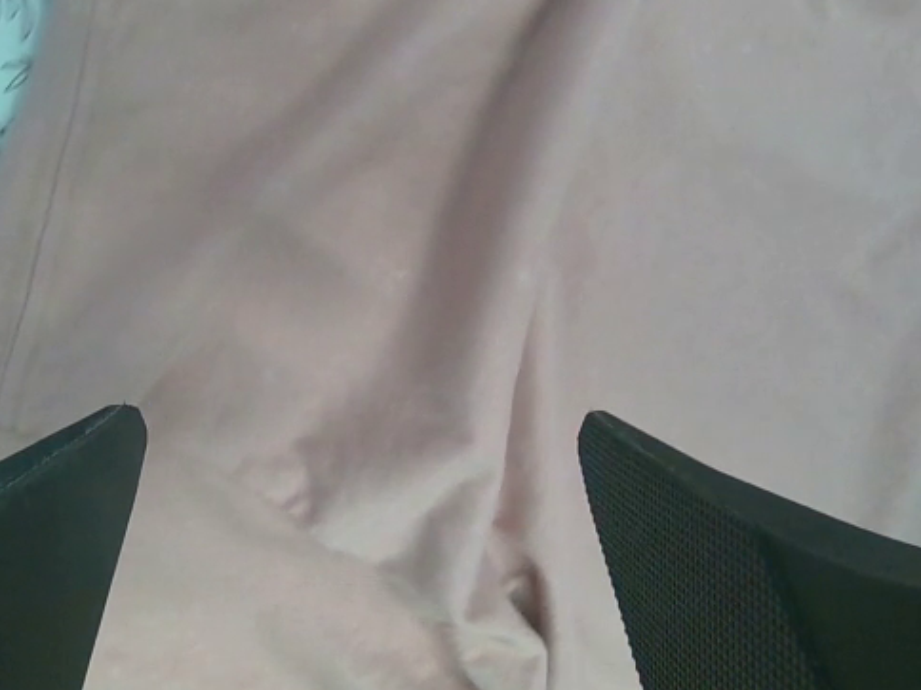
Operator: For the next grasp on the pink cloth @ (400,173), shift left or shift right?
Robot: right
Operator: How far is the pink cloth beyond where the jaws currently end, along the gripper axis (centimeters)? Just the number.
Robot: 8.9
